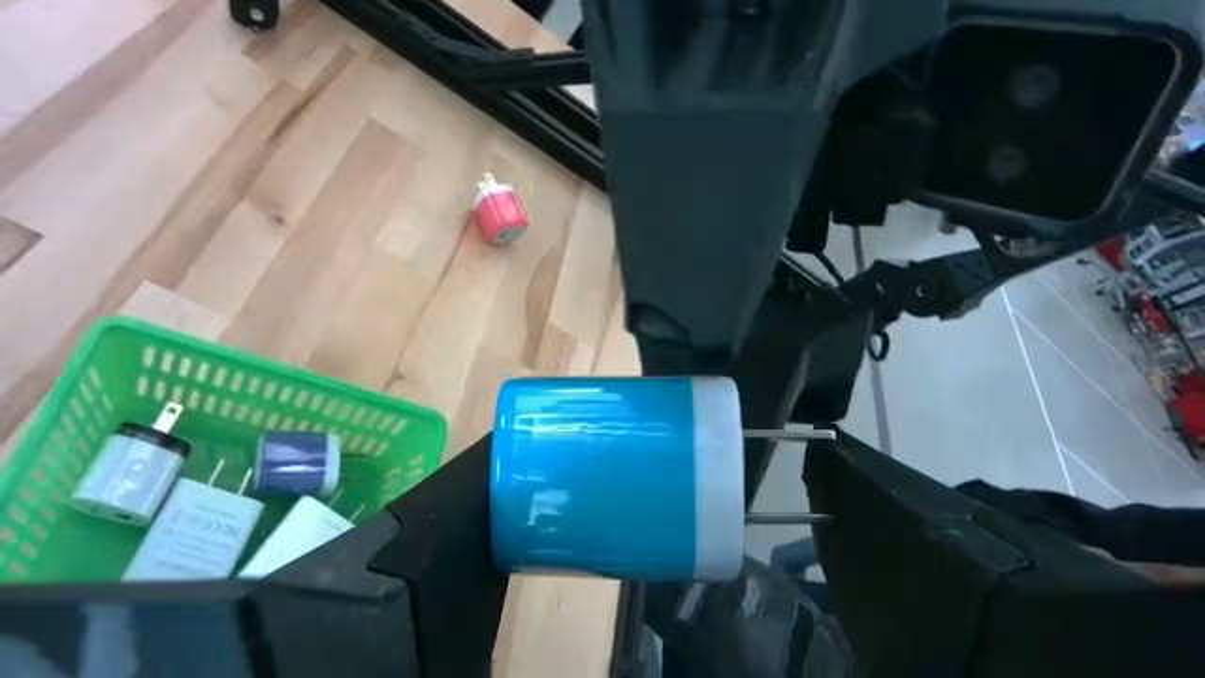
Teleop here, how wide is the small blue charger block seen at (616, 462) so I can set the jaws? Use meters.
about 0.033 meters
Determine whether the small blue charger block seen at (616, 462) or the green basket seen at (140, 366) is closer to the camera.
the small blue charger block
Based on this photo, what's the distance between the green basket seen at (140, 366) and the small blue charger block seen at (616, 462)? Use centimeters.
about 27.6 centimeters
